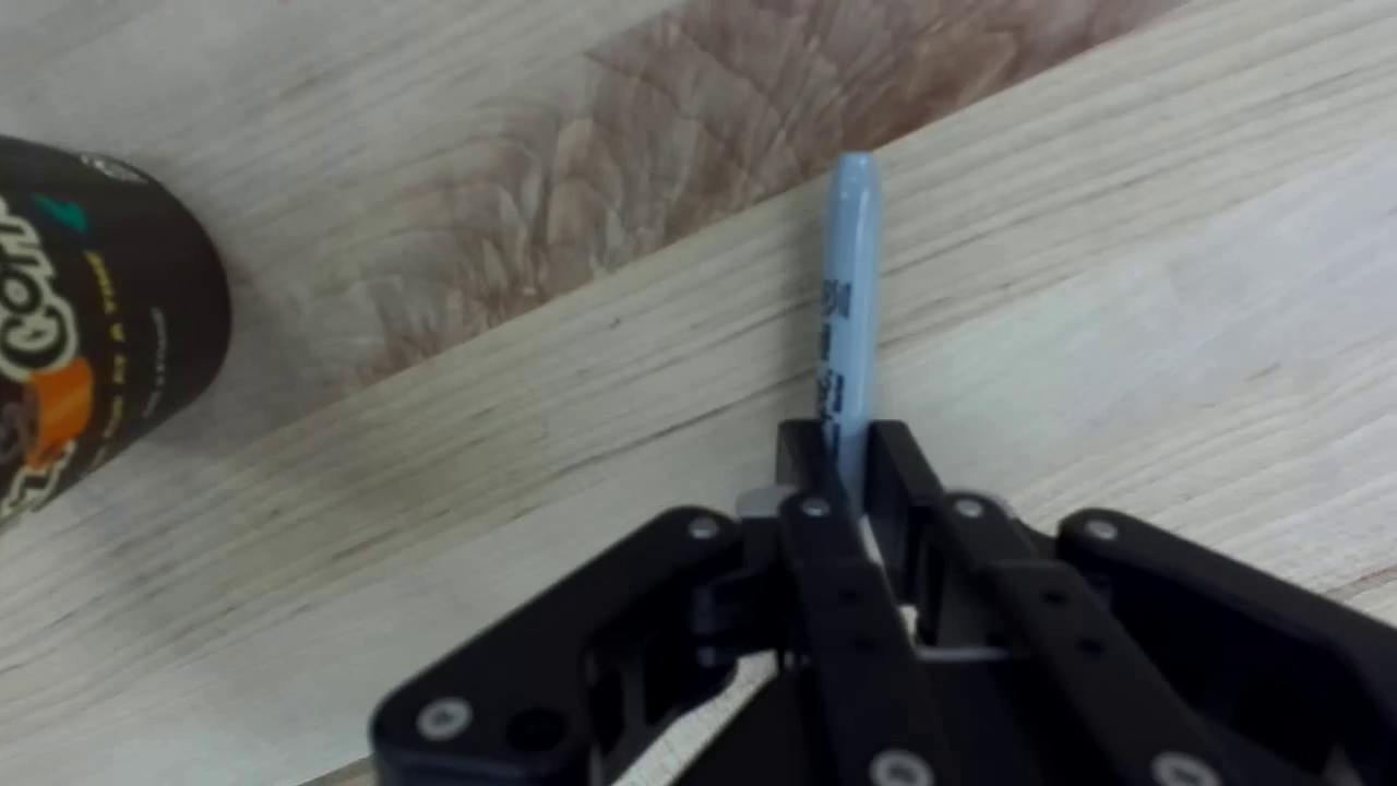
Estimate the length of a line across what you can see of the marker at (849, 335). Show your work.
Real span ~ 1.2 cm
Endpoints: (818, 334), (876, 336)
Apparent span = sqrt((876 - 818)**2 + (336 - 334)**2) = 58 px
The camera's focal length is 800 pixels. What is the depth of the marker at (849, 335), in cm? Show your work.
Depth = focal length * real span / apparent span = 800 * 1.2 / 58 = 16.6 cm
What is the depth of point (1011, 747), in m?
0.08
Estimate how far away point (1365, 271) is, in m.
0.18
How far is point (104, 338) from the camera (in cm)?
13.0
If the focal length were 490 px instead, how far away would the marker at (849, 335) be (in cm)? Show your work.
Depth = focal length * real span / apparent span = 490 * 1.2 / 58 = 10.1 cm
